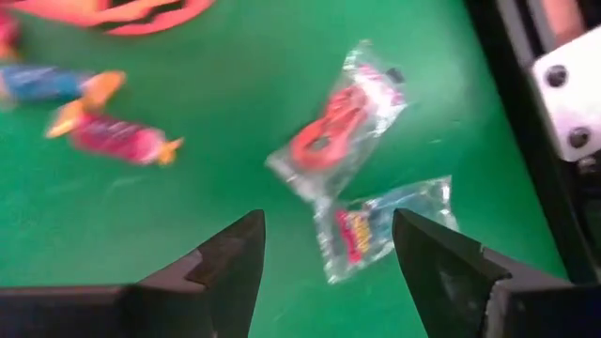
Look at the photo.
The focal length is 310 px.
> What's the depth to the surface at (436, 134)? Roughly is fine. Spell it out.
Sixteen centimetres.
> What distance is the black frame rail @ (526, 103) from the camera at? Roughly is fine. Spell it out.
Fifteen centimetres.
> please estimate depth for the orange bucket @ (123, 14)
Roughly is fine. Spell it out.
Fourteen centimetres.
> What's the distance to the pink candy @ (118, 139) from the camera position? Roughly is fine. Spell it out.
Fourteen centimetres.
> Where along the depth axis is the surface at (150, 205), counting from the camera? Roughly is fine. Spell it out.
Fifteen centimetres.
